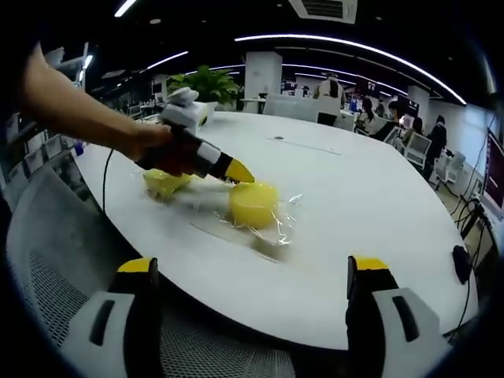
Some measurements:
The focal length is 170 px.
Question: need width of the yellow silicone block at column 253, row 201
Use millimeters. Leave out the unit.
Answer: 67

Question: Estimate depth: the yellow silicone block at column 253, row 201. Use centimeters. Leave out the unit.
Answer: 23.2

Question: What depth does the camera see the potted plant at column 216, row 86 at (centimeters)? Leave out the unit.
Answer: 69.8

